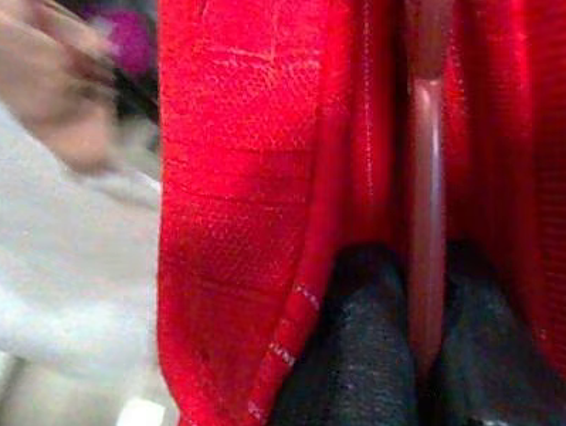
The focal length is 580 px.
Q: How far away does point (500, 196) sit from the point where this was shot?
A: 8.8 cm
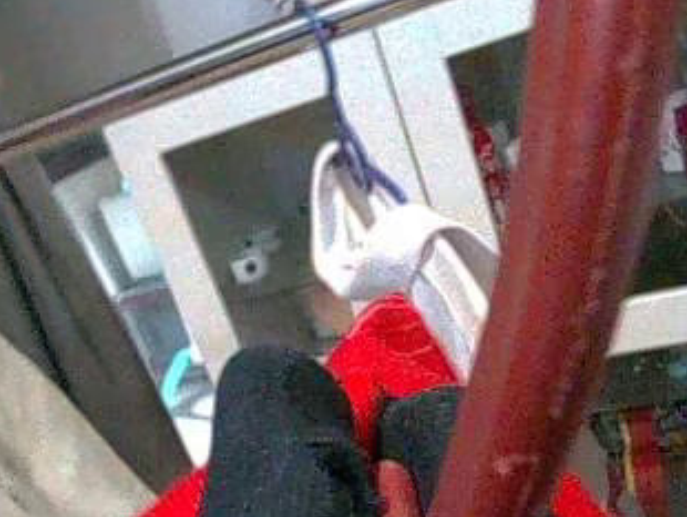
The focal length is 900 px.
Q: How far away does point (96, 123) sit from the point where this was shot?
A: 52.5 cm
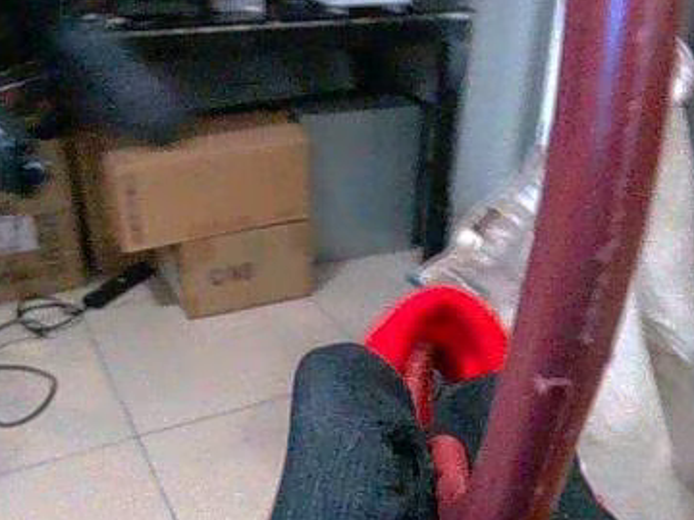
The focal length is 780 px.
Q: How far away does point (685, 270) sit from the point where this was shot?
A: 78.2 cm
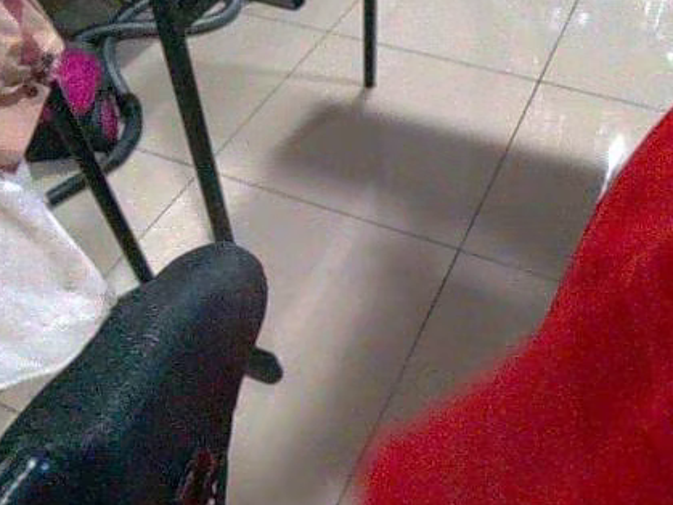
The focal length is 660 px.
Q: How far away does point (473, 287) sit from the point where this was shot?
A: 102.2 cm
